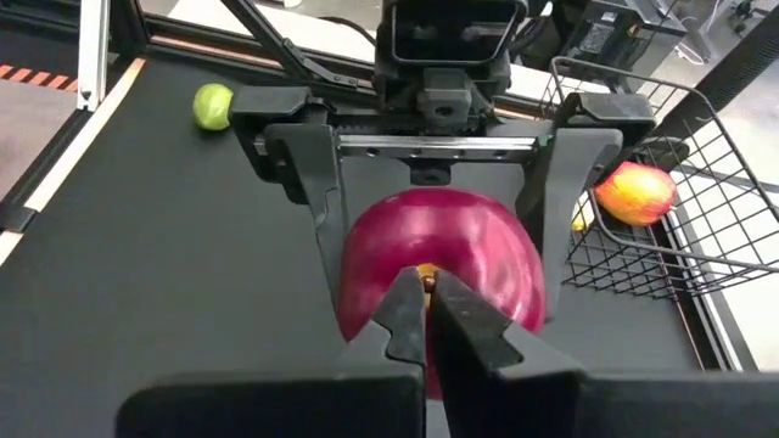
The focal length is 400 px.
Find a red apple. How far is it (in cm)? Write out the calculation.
Location: (431, 229)
Endpoints: (342, 266), (538, 257)
Apparent size = √((538 - 342)² + (266 - 257)²) = 196 px
True size ≈ 5.9 cm
Distance = focal length × true size / apparent size = 400 × 5.9 / 196 = 12.0 cm
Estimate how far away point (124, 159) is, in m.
0.42
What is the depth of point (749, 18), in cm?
313.1
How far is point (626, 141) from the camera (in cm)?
16.3
